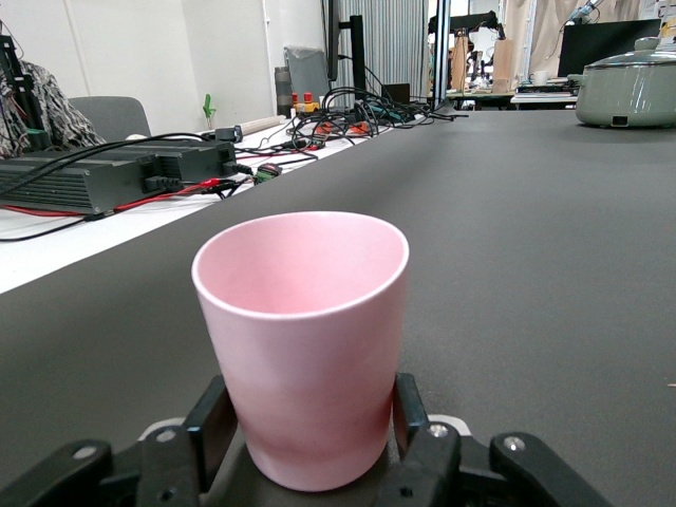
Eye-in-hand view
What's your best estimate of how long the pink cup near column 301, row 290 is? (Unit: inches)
3.8 inches
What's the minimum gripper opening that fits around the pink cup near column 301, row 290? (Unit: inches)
2.3 inches
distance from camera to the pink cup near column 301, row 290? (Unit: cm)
16.3 centimetres
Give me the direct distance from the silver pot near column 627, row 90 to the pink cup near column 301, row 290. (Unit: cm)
107.5 centimetres
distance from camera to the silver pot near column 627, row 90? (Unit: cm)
91.4 centimetres
